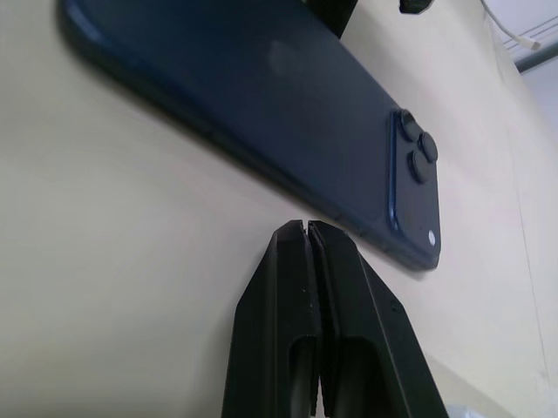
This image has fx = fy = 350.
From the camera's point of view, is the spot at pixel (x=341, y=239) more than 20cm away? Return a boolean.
False
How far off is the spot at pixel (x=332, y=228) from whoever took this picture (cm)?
8.6
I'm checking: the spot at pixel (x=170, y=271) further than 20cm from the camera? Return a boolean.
False
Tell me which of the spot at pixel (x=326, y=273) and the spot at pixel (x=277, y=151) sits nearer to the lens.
spot at pixel (x=326, y=273)
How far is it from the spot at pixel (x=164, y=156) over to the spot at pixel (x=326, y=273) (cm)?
4.7
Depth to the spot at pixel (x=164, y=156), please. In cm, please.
8.2
